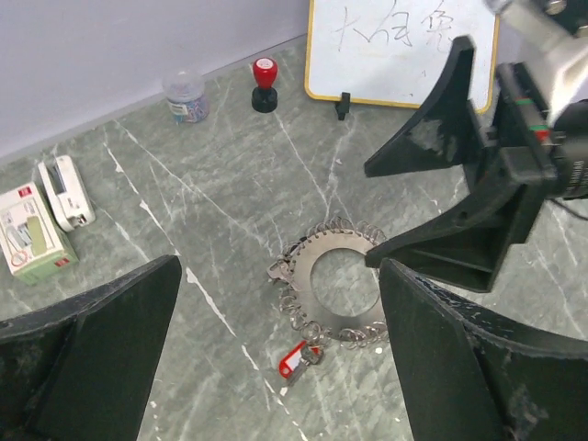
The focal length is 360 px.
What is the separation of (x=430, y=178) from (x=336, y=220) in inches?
6.44

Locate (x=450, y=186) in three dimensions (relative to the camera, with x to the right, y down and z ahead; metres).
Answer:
(0.228, -0.052, 0.519)

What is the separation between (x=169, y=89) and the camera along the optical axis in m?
0.502

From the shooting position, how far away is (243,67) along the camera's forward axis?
2.015 ft

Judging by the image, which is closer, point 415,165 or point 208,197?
point 415,165

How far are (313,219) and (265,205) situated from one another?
0.067m

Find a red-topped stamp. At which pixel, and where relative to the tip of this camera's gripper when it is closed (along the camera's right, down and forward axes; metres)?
(265, 84), offset (-0.041, -0.221, 0.377)

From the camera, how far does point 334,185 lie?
0.504 metres

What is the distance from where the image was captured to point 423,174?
20.74 inches

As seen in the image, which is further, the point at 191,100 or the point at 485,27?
the point at 485,27

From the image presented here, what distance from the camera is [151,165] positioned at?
1.626 ft

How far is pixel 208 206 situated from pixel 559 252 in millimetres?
472

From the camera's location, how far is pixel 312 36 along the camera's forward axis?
545 millimetres

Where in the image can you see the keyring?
(302, 276)

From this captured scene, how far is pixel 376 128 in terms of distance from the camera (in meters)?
0.567

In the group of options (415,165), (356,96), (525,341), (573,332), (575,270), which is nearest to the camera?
(525,341)

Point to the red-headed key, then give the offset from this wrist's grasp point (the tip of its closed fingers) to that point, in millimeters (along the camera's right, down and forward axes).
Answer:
(297,360), offset (3, 128, 233)

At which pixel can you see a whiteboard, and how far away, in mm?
(395, 46), 554 mm

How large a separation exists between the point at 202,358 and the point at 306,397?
11.5 cm

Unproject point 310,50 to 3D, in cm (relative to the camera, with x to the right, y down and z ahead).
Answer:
(2.7, -26.4, 54.7)

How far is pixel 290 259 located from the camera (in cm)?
44.1
